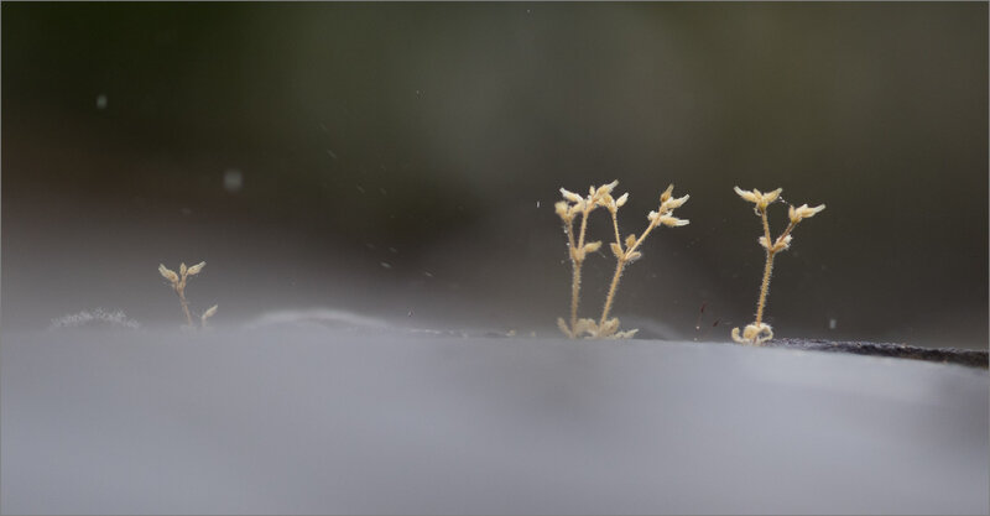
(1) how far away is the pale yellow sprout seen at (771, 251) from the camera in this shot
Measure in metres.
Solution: Approximately 0.198 metres.
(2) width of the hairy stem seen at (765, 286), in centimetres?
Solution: Approximately 0.2 centimetres.
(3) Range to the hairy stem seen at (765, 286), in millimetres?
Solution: Approximately 213 millimetres.
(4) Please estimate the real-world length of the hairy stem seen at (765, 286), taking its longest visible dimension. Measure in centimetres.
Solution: Approximately 1.8 centimetres.
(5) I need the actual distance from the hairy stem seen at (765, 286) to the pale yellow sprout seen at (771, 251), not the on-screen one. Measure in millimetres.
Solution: Approximately 17 millimetres.
